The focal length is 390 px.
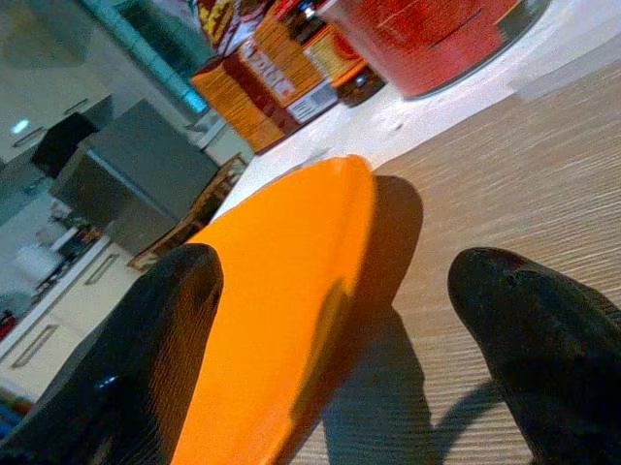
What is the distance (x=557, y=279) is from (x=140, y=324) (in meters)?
0.08

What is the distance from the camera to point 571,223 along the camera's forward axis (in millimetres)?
107

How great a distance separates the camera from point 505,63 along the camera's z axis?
0.21m

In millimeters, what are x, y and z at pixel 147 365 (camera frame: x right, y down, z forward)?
(-25, 21, 60)

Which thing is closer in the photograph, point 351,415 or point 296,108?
point 351,415

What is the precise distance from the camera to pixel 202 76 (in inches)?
18.00

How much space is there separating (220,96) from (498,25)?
327 mm

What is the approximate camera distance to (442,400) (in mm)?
98

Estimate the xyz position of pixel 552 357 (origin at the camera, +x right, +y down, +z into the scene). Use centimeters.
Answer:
(4.1, 2.2, 6.5)

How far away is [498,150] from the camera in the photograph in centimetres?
15.6

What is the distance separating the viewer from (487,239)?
125 mm

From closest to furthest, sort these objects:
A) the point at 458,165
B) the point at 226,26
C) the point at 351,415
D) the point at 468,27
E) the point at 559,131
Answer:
the point at 351,415
the point at 559,131
the point at 458,165
the point at 468,27
the point at 226,26

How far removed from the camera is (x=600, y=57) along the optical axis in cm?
15.3

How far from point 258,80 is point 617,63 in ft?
1.14

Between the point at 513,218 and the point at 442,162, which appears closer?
the point at 513,218

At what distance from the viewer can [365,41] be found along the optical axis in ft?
0.81

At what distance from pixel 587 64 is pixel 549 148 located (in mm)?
52
